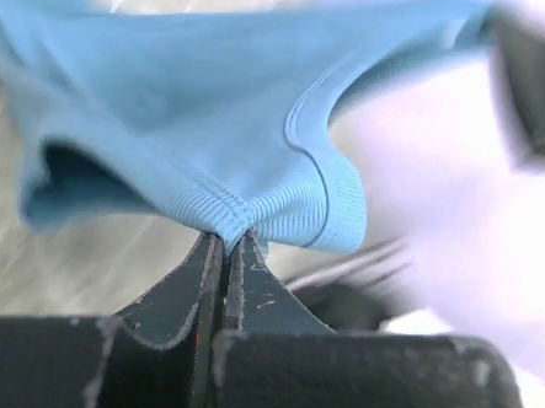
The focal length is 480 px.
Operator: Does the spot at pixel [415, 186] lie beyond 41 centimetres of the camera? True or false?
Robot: True.
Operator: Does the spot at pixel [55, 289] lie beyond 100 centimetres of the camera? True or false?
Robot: False.
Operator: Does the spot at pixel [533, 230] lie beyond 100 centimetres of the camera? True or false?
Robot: False.
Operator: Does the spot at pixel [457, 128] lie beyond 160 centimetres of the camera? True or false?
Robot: False.
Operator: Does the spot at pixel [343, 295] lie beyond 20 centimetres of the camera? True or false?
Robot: True.
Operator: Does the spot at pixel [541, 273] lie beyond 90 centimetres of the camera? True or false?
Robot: False.
